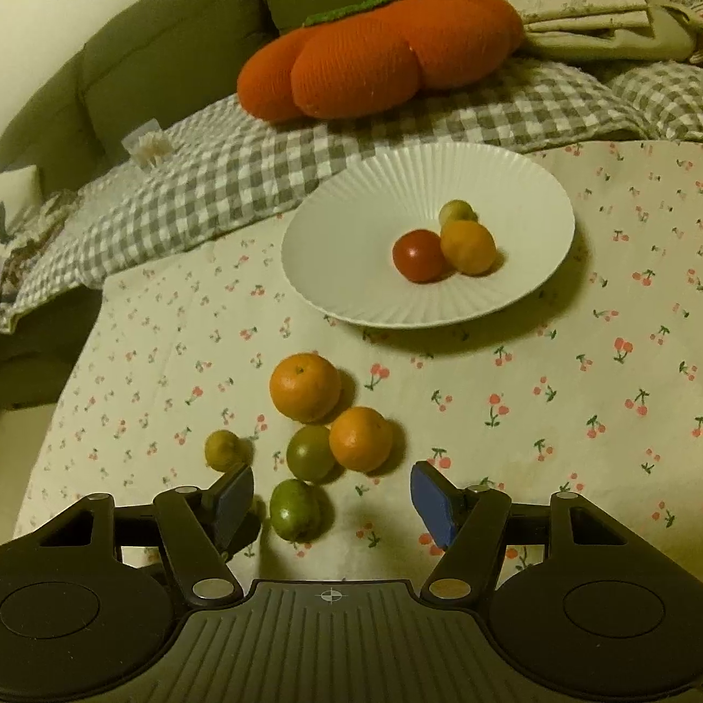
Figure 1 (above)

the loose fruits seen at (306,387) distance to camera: 22 cm
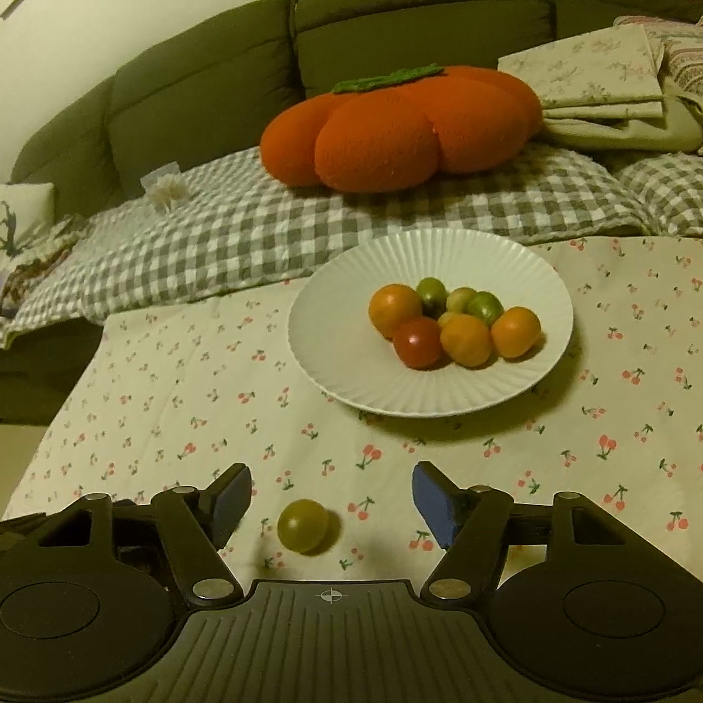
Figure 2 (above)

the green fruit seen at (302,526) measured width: 3 cm
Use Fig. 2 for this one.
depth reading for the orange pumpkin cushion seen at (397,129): 33 cm
